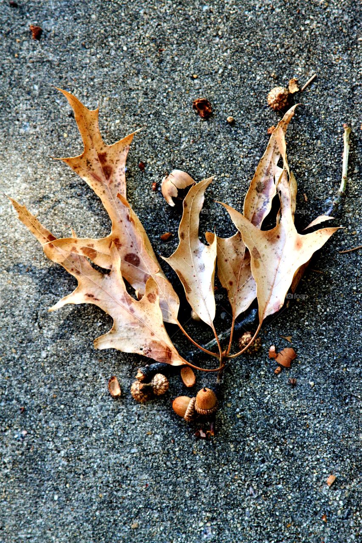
(1) How much distance lies between the spot at <313, 452> and the dried leaf fragment located at <195, 257>, point to point, in cm?
Solution: 12 centimetres.
(2) Give me the depth of the dry oak leaf located at <118, 209>. In cm, please.
Solution: 34 centimetres.
(3) The thin twig located at <344, 171>: less than 60 centimetres from camera? (Y/N)
Solution: Y.
(4) What's the depth of the cluster of dried leaves located at <190, 258> in this frame, in cm?
Solution: 34 centimetres.
(5) Checking: how far is the dried leaf fragment located at <195, 257> from my camera right now, in cm?
Solution: 34 centimetres.
